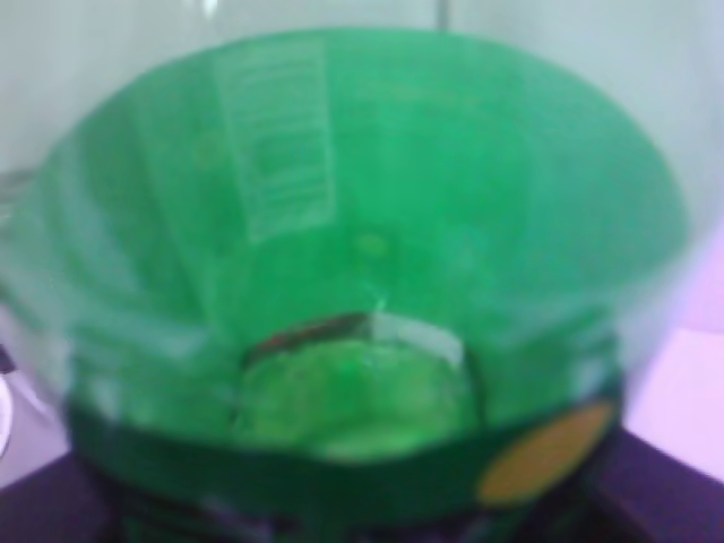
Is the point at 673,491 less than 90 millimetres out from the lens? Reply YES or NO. YES
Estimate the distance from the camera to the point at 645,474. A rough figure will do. Approx. 67 millimetres
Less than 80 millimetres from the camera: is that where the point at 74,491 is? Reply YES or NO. YES
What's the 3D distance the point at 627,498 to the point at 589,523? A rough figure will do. Approx. 7 millimetres
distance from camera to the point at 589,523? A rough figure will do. Approx. 58 millimetres
